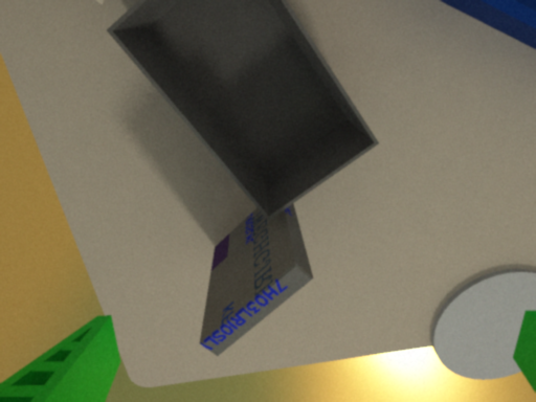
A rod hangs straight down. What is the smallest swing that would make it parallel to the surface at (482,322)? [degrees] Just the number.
90
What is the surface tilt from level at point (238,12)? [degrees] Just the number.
0
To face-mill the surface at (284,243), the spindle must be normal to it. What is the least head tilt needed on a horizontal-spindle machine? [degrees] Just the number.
0
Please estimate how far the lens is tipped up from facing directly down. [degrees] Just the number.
24
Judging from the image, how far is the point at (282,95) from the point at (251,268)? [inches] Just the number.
4
